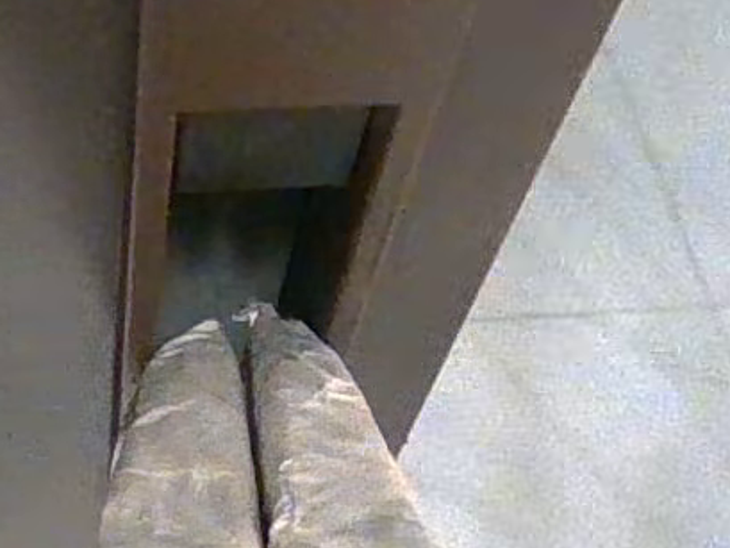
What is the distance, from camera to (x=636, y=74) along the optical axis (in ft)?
5.92

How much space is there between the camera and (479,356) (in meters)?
1.49

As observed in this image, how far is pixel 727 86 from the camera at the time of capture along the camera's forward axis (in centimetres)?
182.1

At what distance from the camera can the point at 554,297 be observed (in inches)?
61.81

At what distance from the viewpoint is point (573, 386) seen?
150.4cm

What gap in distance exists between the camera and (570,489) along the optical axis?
142.1 centimetres

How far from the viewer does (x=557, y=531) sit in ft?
4.56

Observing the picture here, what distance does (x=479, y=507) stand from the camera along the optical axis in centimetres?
138.8
